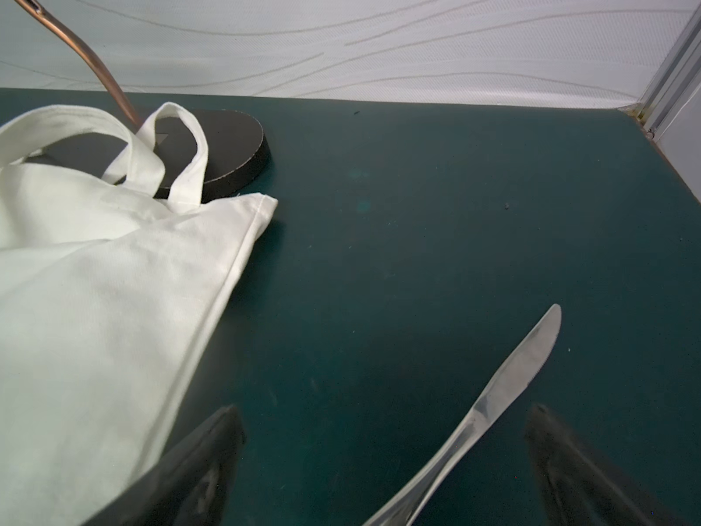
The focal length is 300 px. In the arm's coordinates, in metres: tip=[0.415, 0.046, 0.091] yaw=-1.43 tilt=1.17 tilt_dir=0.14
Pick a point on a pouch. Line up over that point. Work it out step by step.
Pouch: at (86, 296)
Going straight down, the gripper lands at: (381, 468)
Gap right in the picture ~ -0.163 m
Gap up in the picture ~ 0.067 m
Picture right, in the arm's axes = (cos(yaw), sin(yaw)) = (cos(-1.43), sin(-1.43)) = (0.140, -0.990)
Picture up, in the arm's axes = (-sin(yaw), cos(yaw)) = (0.990, 0.140)
Move = gap right * picture right + gap up * picture up = -0.163 * (0.140, -0.990) + 0.067 * (0.990, 0.140) = (0.044, 0.171) m
New position = tip + move = (0.415, 0.046) + (0.044, 0.171) = (0.459, 0.217) m
Distance to move = sqrt(0.044**2 + 0.171**2) = 0.177 m
Lined up to begin with (within 0.02 m)? 0.177 >= 0.02, so no
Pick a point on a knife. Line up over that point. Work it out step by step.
Knife: at (508, 377)
Going straight down, the gripper lands at: (381, 468)
Gap right in the picture ~ 0.078 m
Gap up in the picture ~ 0.045 m
Picture right, in the arm's axes = (cos(yaw), sin(yaw)) = (cos(-1.43), sin(-1.43)) = (0.140, -0.990)
Picture up, in the arm's axes = (-sin(yaw), cos(yaw)) = (0.990, 0.140)
Move = gap right * picture right + gap up * picture up = 0.078 * (0.140, -0.990) + 0.045 * (0.990, 0.140) = (0.055, -0.071) m
New position = tip + move = (0.415, 0.046) + (0.055, -0.071) = (0.470, -0.025) m
Distance to move = sqrt(0.055**2 + (-0.071)**2) = 0.090 m
Lined up to begin with (within 0.02 m)? 0.090 >= 0.02, so no
